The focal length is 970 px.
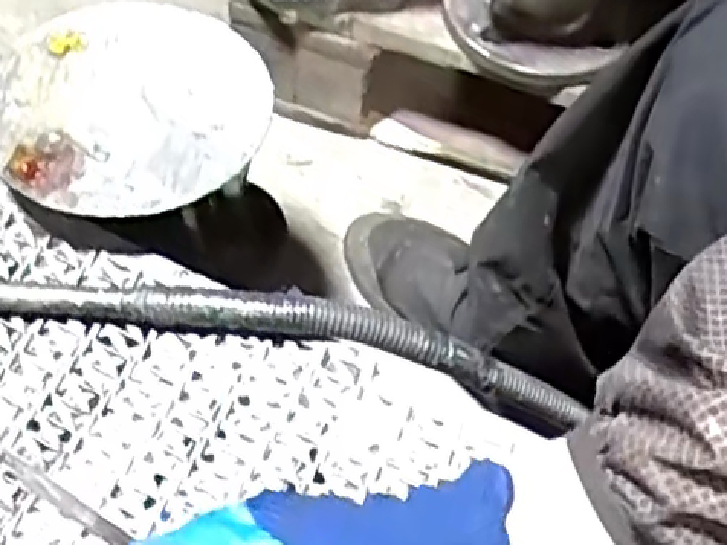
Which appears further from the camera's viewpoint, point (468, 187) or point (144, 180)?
point (468, 187)

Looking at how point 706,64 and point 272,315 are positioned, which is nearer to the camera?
point 706,64

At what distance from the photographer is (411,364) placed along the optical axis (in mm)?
540

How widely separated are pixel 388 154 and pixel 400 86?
0.231 ft

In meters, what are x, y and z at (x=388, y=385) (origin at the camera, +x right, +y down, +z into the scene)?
(0.014, 0.062, 0.530)

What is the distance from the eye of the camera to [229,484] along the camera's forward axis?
49.8 centimetres

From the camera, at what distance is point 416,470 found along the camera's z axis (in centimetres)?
50.9

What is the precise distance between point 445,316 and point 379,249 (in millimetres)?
81

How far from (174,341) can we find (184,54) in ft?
0.581

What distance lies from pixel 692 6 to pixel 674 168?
64mm

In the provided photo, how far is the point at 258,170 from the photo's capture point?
841 mm

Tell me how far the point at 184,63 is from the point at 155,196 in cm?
9.5

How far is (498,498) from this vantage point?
0.309 metres

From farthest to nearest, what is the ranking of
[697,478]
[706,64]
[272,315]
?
[272,315], [706,64], [697,478]

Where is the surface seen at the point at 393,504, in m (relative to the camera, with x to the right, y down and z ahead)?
(0.010, 0.080, 0.337)

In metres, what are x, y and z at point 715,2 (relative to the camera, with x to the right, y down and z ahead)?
(0.131, -0.101, 0.356)

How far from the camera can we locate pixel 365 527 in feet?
1.090

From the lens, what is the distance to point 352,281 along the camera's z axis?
0.798 meters

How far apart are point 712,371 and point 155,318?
32.7 centimetres

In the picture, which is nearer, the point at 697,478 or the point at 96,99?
the point at 697,478

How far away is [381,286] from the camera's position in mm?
764

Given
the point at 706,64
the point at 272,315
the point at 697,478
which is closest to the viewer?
the point at 697,478

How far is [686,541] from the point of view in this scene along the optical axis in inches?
11.00
